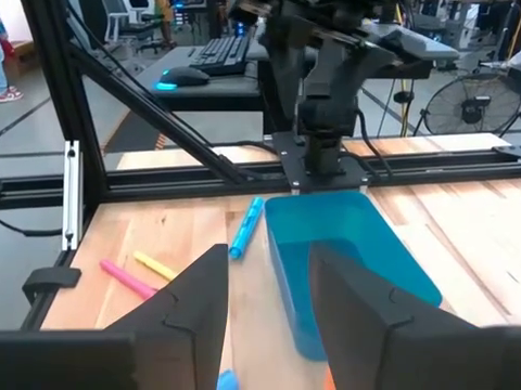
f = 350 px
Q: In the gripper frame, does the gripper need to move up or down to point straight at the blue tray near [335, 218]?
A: It's down in the gripper's frame.
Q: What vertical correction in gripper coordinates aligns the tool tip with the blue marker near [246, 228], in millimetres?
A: Move 146 mm down.
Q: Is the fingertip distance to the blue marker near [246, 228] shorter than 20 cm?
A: No.
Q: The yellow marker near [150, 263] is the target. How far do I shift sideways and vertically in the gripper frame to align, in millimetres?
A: Move 118 mm left and 169 mm down.
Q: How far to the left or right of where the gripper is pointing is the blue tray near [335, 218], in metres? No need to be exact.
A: Something like 0.11 m right.
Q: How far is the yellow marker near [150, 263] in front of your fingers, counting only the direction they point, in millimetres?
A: Around 275 mm to go.
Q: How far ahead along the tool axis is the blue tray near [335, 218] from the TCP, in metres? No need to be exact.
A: About 0.31 m, forward only.
